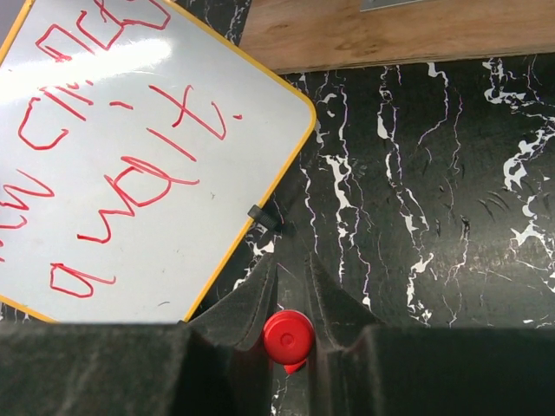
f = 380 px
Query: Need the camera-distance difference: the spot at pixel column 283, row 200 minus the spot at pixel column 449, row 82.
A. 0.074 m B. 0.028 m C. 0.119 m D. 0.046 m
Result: A
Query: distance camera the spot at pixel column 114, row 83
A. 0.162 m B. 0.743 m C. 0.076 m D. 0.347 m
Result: D
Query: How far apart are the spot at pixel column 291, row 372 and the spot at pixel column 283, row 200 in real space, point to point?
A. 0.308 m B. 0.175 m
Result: B
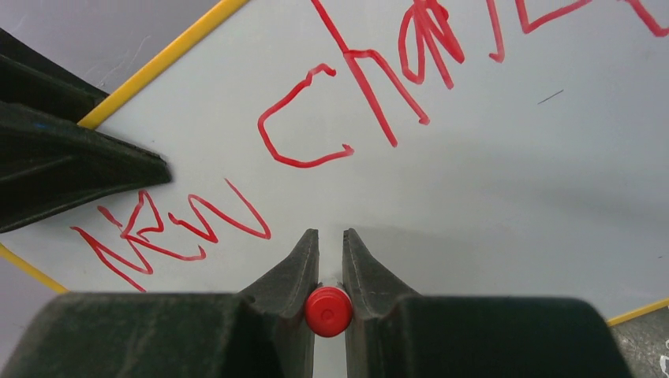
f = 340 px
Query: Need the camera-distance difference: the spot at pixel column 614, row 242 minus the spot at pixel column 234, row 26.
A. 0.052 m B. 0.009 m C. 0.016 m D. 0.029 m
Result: A
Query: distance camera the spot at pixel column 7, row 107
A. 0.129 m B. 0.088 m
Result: A
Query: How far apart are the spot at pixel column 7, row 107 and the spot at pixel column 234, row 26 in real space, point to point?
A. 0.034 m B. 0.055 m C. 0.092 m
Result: C
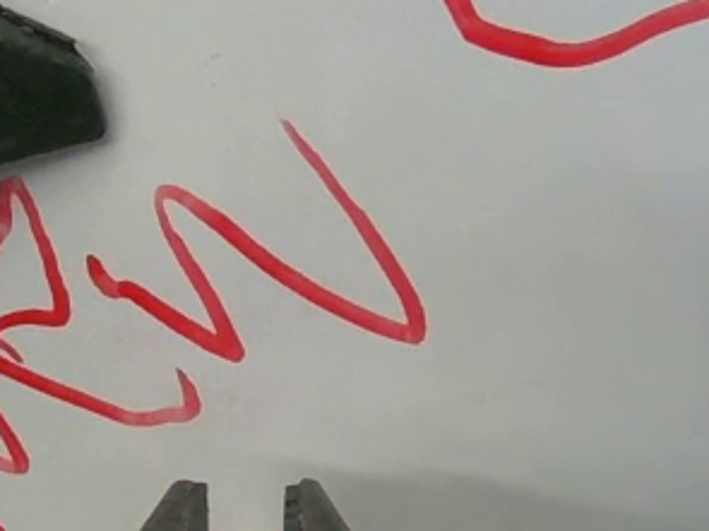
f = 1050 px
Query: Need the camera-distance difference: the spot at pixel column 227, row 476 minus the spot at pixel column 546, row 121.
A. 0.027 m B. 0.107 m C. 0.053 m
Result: A
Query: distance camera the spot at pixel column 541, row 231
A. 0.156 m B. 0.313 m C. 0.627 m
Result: A
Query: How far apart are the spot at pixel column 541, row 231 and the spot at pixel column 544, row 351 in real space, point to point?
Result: 0.020 m.
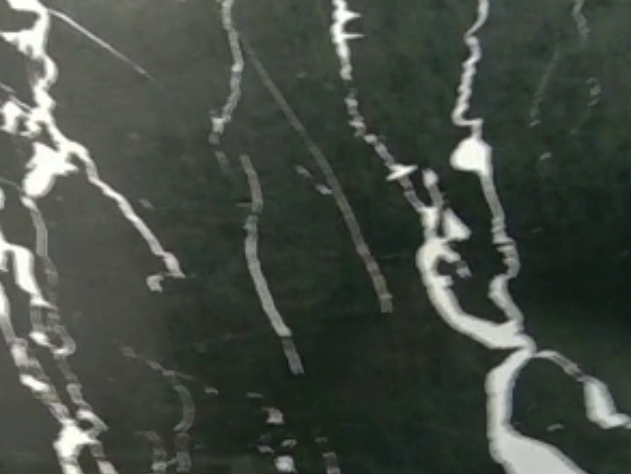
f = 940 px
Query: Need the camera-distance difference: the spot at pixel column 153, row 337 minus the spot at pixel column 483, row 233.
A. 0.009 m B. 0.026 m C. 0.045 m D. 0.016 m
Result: C
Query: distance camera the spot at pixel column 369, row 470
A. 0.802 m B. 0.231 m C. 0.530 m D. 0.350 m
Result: B
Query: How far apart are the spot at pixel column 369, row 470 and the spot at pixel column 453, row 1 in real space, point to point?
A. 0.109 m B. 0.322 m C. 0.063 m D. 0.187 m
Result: A
